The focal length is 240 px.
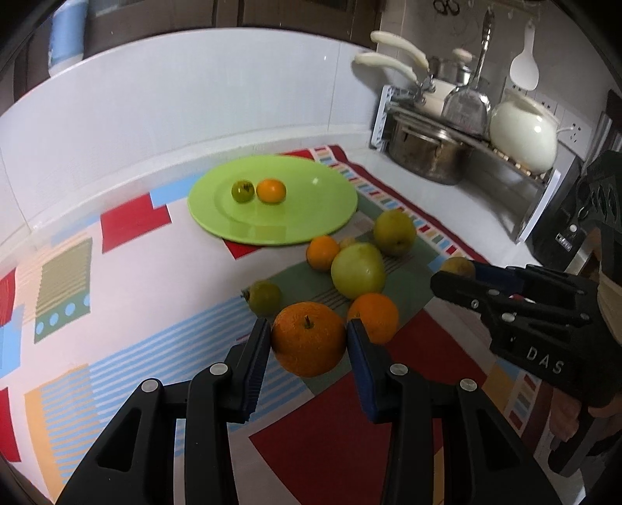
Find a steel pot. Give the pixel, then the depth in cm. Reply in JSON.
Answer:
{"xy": [427, 155], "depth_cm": 40.3}

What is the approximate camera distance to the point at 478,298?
0.360 ft

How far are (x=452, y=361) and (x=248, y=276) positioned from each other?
207 millimetres

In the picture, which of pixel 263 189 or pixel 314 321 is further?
pixel 263 189

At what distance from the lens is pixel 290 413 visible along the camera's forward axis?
0.141 metres

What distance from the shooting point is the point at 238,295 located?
0.205 meters

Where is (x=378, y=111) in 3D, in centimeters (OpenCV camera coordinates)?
(15.8, -34.1, 44.0)

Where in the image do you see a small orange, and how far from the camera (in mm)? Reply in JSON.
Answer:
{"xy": [271, 190], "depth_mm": 281}

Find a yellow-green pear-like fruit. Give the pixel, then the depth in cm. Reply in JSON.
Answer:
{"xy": [394, 231], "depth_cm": 23.3}

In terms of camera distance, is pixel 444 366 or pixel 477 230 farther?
pixel 477 230

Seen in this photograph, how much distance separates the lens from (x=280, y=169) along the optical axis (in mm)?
357

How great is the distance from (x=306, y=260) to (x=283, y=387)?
0.418ft

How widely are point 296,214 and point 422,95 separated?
392 millimetres

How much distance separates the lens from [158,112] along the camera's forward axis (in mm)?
236

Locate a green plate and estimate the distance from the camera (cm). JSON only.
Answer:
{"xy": [311, 221], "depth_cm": 27.3}

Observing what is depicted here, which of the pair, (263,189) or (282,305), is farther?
(263,189)

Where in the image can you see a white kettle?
[523, 136]

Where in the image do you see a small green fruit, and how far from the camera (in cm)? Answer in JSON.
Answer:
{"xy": [242, 191], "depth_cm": 27.7}

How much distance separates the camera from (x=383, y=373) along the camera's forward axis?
7.2 centimetres

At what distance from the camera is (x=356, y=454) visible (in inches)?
4.79

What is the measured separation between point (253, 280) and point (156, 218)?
0.571ft

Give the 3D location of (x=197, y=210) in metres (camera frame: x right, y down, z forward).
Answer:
(-0.130, -0.062, 0.255)

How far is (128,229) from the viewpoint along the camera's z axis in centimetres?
24.7
